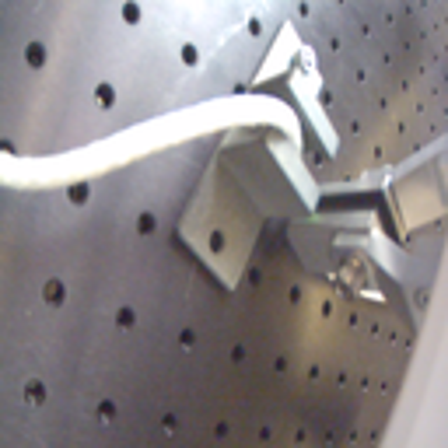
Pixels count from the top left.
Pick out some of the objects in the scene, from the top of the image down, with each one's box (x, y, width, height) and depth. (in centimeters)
- metal bracket: [178, 21, 162, 269]; 13.1 cm
- white cable: [0, 94, 301, 95]; 8.9 cm

